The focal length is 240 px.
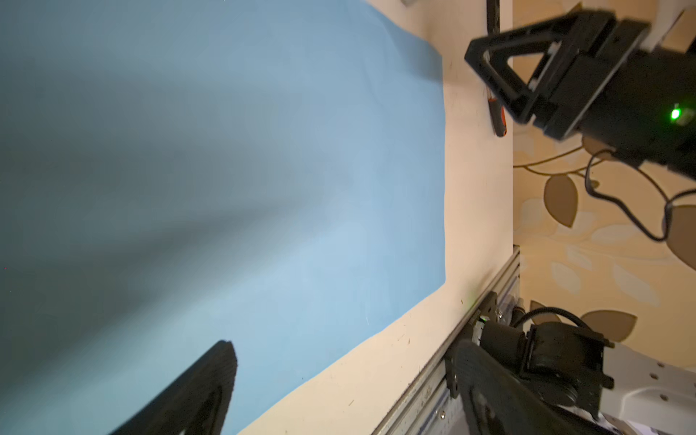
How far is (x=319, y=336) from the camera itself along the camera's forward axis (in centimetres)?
18.5

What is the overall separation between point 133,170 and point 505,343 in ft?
1.46

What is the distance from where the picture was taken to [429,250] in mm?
293

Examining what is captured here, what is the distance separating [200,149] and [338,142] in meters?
0.10

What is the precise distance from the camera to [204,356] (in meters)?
0.08

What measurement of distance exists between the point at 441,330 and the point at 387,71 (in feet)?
0.98

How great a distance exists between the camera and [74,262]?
0.10m

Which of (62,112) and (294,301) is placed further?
(294,301)

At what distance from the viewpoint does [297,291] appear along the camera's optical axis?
0.17m

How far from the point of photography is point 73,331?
3.86 inches

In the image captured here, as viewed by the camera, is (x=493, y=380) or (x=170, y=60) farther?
(x=170, y=60)

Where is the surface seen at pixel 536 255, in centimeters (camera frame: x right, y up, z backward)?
(45.9, -8.6, -59.0)

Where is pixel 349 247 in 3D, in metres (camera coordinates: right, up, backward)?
(0.002, -0.023, -0.200)

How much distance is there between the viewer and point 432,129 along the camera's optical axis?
11.07 inches

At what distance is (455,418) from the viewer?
0.36m

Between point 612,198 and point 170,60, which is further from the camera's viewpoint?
point 612,198

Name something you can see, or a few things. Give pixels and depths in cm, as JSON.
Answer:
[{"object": "paper", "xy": [301, 189], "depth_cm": 16.7}]

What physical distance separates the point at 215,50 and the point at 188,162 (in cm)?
5.7
